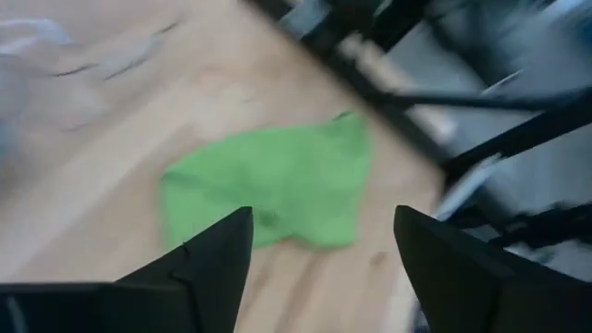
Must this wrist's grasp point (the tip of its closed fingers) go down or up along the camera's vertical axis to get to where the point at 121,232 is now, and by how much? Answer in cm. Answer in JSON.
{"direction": "down", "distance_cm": 4.5}

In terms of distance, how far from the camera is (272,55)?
0.512 metres

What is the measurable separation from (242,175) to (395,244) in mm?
266

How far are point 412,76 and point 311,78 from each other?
1.008 feet

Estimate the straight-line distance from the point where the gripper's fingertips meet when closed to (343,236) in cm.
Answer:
32.7

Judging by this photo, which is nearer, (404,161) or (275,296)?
(275,296)

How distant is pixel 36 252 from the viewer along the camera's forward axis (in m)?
0.264

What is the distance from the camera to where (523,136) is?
0.493m

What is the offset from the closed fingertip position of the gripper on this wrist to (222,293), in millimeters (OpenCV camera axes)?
(-29, 12, -35)

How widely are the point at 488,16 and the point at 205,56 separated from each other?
34.51 inches

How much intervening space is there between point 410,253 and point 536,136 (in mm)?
526

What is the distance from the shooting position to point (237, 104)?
436mm

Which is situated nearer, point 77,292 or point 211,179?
point 77,292

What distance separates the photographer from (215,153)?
388mm

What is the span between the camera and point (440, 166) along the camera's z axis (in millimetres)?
615

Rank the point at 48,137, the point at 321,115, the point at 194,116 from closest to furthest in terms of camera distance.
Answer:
the point at 48,137 → the point at 194,116 → the point at 321,115

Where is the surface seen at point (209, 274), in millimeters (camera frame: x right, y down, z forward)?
(-20, 23, 66)

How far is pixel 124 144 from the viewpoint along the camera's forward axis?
0.337 m

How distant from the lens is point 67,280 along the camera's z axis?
0.267 m

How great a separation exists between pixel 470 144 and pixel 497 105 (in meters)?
0.161

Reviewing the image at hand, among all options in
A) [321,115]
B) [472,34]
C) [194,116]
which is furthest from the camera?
[472,34]

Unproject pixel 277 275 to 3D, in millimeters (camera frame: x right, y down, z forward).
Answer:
(-26, 128, 363)

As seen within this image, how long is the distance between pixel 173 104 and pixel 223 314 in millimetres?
363

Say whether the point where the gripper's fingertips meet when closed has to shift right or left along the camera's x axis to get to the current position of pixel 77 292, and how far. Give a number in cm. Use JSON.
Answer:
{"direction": "left", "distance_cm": 3.6}

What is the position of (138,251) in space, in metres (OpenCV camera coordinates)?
(-0.163, 0.083, 0.302)

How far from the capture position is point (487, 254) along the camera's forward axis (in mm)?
68

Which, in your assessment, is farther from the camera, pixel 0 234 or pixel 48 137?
pixel 48 137
